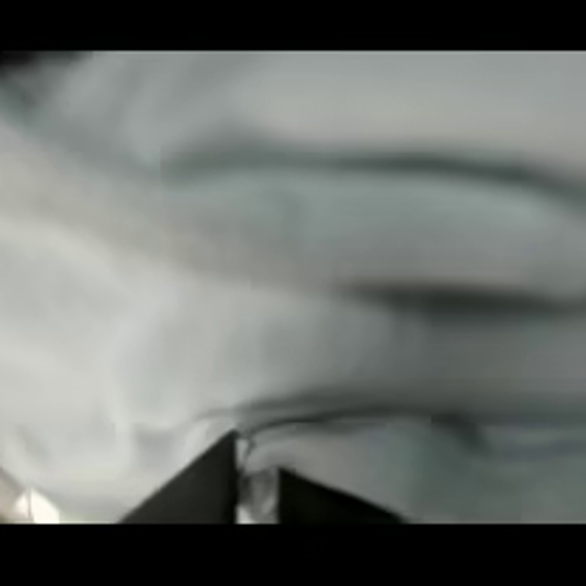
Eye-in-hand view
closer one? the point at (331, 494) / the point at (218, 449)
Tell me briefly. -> Looks like the point at (331, 494).
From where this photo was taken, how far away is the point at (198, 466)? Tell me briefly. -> Maybe 159 millimetres.
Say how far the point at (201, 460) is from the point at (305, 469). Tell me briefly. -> ~27 millimetres
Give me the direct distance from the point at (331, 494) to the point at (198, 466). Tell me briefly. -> Around 36 millimetres, point to point.
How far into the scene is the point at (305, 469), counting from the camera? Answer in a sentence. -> Its depth is about 165 millimetres.
